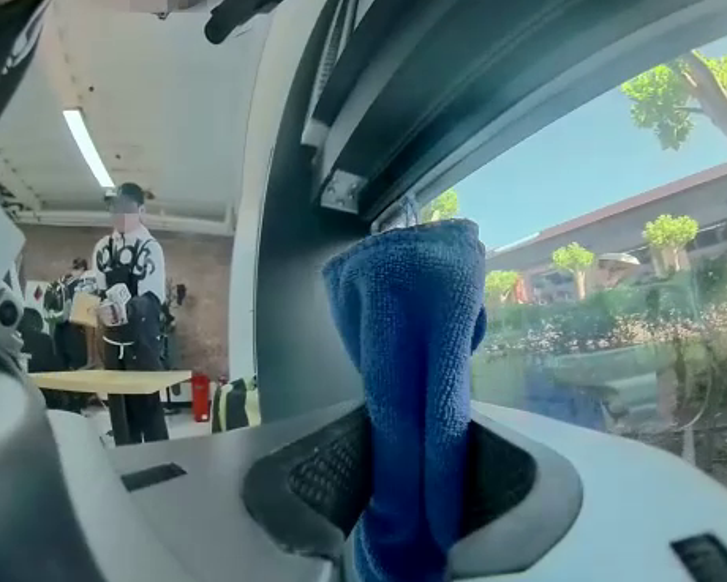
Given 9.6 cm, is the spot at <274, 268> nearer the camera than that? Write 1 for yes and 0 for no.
0
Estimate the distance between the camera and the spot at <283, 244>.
I'd estimate 24.2 cm.
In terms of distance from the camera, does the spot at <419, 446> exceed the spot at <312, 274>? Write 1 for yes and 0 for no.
0
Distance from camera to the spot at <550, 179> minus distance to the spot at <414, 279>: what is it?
3.6 cm.
